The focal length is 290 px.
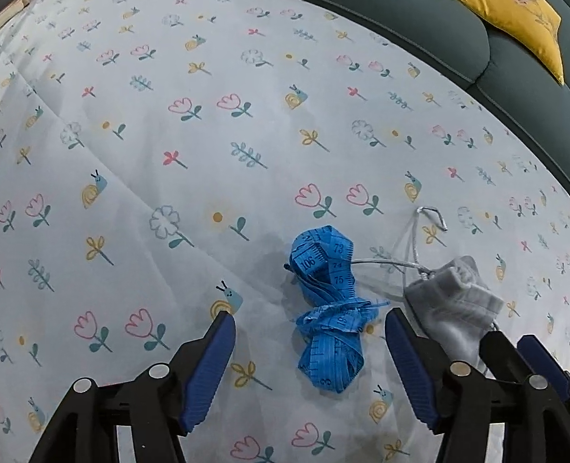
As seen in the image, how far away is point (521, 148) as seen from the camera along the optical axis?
229 mm

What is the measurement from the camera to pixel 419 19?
0.434 meters

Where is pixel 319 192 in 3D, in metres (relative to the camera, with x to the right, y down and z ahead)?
(0.019, -0.022, 0.157)

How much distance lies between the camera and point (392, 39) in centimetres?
48.8

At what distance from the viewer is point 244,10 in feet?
0.660

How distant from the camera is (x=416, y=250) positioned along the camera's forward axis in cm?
15.8

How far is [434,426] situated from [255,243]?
0.111m

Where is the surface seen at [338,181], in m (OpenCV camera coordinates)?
(0.030, -0.029, 0.162)

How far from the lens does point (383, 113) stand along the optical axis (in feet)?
0.620

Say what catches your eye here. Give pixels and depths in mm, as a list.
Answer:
- flower-print cloth [121,167]: 139 mm
- bundled blue tape measure [330,322]: 116 mm
- pouch [457,308]: 129 mm

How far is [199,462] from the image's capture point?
0.101 meters

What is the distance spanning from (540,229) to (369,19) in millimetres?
535

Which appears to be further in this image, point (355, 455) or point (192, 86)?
point (192, 86)

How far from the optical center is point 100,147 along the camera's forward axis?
0.139 meters

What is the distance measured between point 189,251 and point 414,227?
130mm

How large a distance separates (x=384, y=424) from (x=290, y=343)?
72 mm

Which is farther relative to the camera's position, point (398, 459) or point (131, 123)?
point (131, 123)

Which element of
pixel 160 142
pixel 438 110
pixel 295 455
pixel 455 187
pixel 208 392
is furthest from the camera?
pixel 438 110
